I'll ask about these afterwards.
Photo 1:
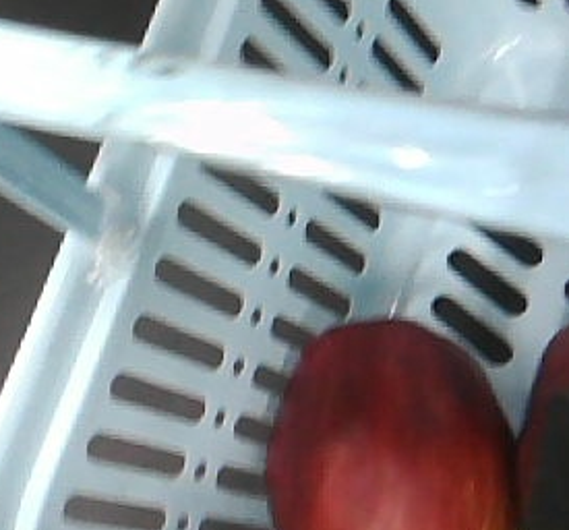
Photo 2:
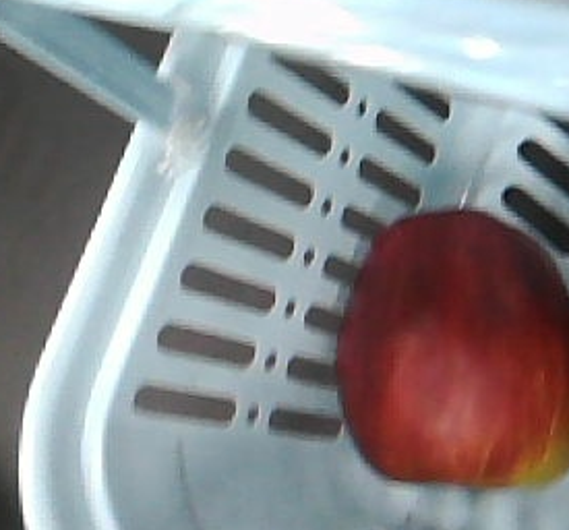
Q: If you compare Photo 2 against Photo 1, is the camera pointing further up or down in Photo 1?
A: up
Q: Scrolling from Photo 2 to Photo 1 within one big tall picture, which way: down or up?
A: up
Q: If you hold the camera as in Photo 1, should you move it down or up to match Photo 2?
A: down
